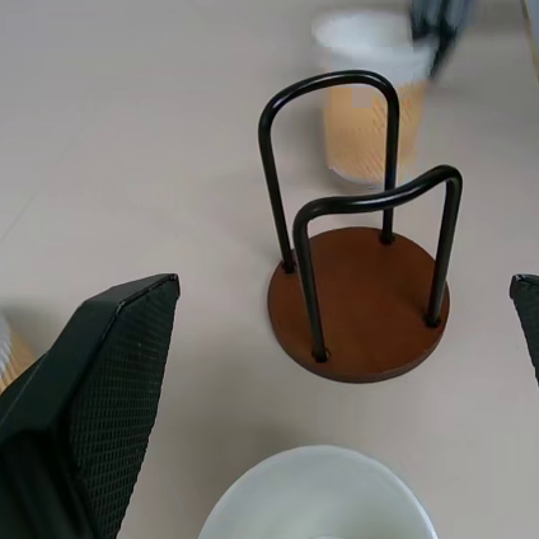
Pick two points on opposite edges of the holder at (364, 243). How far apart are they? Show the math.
Physical span: about 15.2 cm
Endpoints: (354, 70), (373, 381)
Apparent span = sqrt((373 - 354)^2 + (381 - 70)^2) = 312 px
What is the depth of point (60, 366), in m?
0.065
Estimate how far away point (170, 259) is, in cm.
32.5
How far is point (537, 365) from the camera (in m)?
0.095
